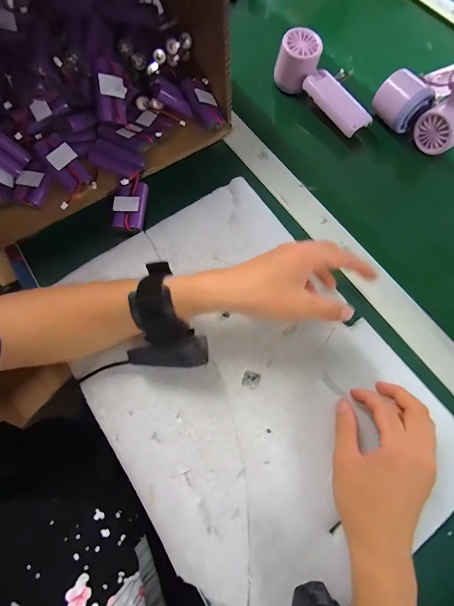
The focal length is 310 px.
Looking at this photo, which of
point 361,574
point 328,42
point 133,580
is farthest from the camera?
point 328,42

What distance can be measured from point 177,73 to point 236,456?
468mm

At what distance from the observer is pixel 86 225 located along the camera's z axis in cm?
40.9

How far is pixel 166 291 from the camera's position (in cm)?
25.6

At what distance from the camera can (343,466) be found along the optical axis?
0.837ft

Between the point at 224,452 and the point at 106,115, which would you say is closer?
the point at 224,452

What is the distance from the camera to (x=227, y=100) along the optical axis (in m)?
0.39

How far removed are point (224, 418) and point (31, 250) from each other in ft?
1.04

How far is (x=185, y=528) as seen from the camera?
0.881ft

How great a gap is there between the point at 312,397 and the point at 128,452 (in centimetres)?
18.4

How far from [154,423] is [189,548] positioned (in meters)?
0.11

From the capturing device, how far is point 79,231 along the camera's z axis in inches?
16.14

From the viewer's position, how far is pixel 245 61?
0.74 m

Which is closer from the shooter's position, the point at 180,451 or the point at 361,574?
the point at 361,574

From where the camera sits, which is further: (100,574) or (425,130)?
(425,130)

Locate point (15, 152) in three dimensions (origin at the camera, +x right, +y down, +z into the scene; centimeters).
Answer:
(-25.1, -17.9, 36.8)

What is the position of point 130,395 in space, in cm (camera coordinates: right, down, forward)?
(-9.6, 9.2, 31.0)

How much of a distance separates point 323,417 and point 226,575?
156 millimetres

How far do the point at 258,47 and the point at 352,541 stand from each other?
0.93 metres

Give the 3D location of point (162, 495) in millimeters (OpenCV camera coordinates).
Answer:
(-58, 173, 278)

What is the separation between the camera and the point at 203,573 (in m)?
0.26

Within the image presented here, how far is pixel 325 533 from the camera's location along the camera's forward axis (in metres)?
0.27

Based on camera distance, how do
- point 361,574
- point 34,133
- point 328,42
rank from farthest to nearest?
point 328,42
point 34,133
point 361,574
